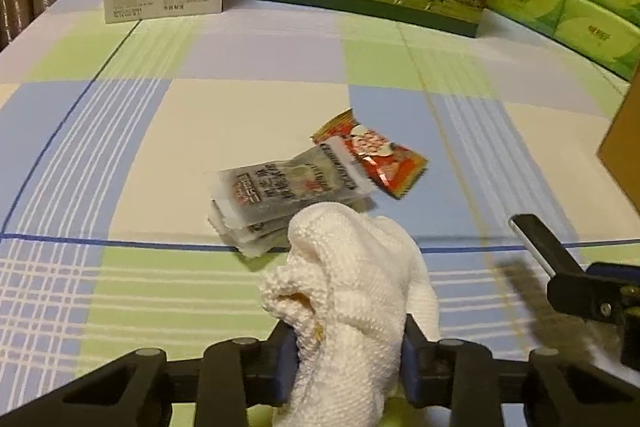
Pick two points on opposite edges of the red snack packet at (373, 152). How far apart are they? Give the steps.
Actual span ≈ 7.0 cm
Opposite edges: (328, 122), (414, 180)
Span in the image = √((414 − 328)² + (180 − 122)²) = 104 px
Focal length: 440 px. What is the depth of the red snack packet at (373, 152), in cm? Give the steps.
Depth = focal length × actual span / span in the image = 440 × 7.0 / 104 = 29.6 cm
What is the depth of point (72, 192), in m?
0.234
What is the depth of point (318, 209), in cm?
14.5
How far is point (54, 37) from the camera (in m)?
0.368
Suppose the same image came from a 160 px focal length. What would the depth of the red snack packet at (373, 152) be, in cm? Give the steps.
Depth = focal length × actual span / span in the image = 160 × 7.0 / 104 = 10.8 cm
